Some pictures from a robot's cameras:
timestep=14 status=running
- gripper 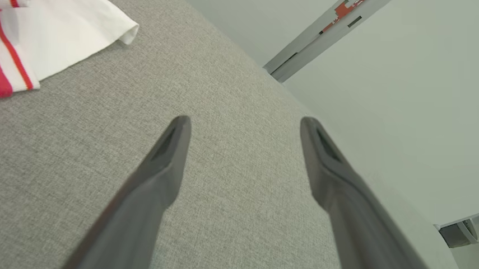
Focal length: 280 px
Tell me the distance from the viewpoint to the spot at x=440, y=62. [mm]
Close to 660 mm.
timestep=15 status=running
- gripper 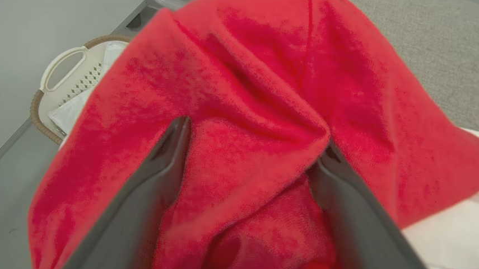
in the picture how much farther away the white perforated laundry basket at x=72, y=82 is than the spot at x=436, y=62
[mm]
By about 307 mm.
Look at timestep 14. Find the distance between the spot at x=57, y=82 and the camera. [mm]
It's 178 mm away.
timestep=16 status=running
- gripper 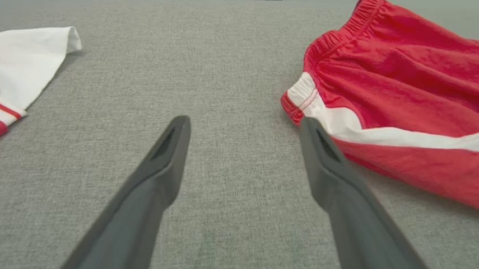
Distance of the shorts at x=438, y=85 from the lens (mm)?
Somewhere near 195 mm.
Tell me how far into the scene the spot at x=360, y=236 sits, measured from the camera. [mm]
Its depth is about 65 mm.
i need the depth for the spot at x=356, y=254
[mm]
Estimated at 64 mm.
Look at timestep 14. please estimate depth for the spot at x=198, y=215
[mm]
Looks like 205 mm.
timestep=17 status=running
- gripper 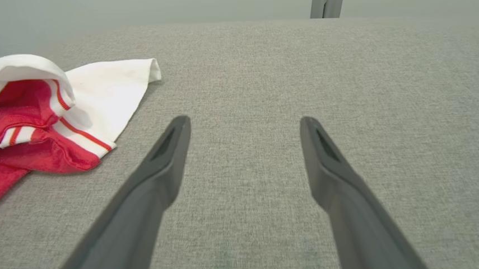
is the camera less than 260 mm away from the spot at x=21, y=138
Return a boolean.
true
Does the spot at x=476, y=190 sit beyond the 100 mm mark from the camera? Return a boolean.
true
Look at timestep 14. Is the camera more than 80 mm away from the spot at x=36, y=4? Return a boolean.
true
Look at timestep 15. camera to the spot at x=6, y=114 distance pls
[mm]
I'd estimate 502 mm.
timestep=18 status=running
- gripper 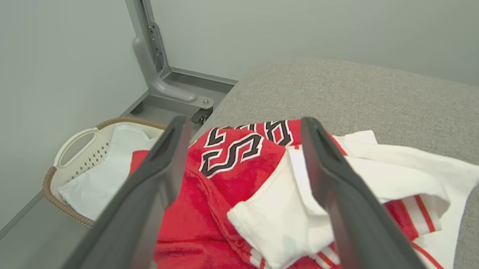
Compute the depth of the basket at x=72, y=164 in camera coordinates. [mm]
Looks like 591 mm.
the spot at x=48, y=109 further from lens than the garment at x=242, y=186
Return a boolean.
true
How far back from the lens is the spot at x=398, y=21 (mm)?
The depth is 564 mm.
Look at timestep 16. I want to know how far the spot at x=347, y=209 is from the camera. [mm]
71 mm or so.
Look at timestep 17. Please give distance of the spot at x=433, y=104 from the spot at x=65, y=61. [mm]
It's about 403 mm.
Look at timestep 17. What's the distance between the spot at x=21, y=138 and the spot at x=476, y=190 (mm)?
301 mm or so.
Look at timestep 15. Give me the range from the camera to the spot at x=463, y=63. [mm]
Roughly 224 mm from the viewpoint.
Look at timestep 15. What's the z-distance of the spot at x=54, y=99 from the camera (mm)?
About 516 mm from the camera.
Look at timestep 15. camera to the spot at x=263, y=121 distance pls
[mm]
Maybe 101 mm.
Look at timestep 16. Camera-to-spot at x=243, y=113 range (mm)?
211 mm or so.
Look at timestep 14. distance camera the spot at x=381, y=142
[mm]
That's 856 mm.
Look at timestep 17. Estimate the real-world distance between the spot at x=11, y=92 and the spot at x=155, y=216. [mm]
It comes to 194 mm.
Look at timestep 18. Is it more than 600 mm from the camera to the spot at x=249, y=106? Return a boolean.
false
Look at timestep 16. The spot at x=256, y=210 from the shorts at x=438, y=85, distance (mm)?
160 mm or so.
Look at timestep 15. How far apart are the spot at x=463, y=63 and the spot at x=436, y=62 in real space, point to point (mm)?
About 22 mm.
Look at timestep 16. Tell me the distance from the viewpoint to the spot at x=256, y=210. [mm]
That's 165 mm.
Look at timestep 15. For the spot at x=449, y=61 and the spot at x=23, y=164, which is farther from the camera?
The more distant is the spot at x=23, y=164.
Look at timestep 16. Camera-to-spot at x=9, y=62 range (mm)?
225 mm from the camera.
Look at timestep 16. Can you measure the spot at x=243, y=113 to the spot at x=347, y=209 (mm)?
The distance is about 147 mm.
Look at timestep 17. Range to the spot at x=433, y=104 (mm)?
Around 228 mm.
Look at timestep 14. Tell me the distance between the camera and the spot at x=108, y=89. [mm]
It's 202 mm away.
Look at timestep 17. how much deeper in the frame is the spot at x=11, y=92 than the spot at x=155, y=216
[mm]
The spot at x=11, y=92 is farther by 117 mm.
